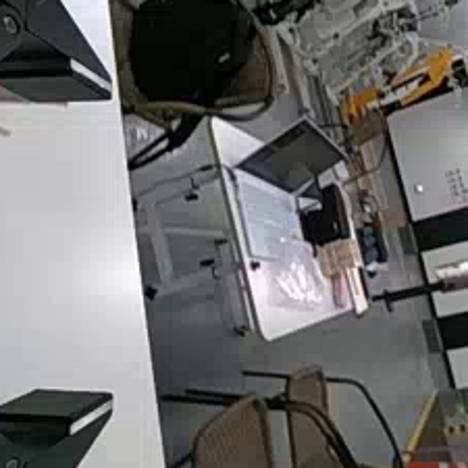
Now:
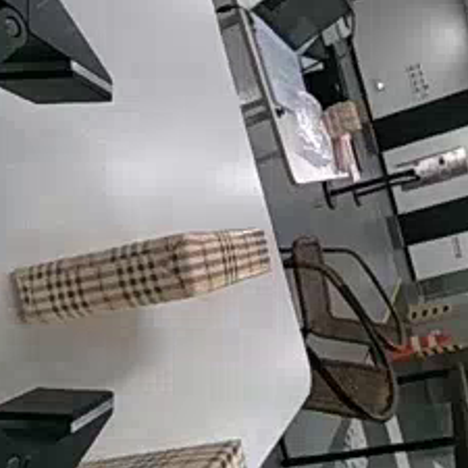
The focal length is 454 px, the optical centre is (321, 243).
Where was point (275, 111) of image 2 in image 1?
[249, 264]
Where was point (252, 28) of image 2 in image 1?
[234, 183]
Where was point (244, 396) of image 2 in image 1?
out of view
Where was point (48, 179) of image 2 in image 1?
out of view
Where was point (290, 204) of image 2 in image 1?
hidden
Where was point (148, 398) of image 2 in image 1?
out of view
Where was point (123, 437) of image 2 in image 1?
out of view
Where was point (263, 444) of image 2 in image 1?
out of view
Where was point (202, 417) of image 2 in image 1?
out of view
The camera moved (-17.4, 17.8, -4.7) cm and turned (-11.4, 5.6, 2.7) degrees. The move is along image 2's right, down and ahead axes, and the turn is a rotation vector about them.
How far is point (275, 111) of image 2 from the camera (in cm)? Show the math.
Same point in image 1: (249, 264)
Lens distortion: small
Corrected for the turn = (249, 264) rotated by (11.4, -5.6, -2.7) degrees = (200, 177)
Shift in x = 200 − 275 = -75 px
Pixels from centre = 200 − 321 = -121 px
Depth = (focal length × move right − pixels from centre × move ahead) / shift = (454 × (-17.4) − (-121) × (-4.7)) / (-75) = (-7899.6 − 568.7) / (-75) = -8468.3 / (-75) = 112.9 cm
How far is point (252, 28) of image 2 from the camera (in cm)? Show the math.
Same point in image 1: (234, 183)
Lens distortion: small
Corrected for the turn = (234, 183) rotated by (11.4, -5.6, -2.7) degrees = (176, 90)
Shift in x = 176 − 252 = -76 px
Pixels from centre = 176 − 321 = -145 px
Depth = (focal length × move right − pixels from centre × move ahead) / shift = (454 × (-17.4) − (-145) × (-4.7)) / (-76) = (-7899.6 − 681.5) / (-76) = -8581.1 / (-76) = 112.9 cm
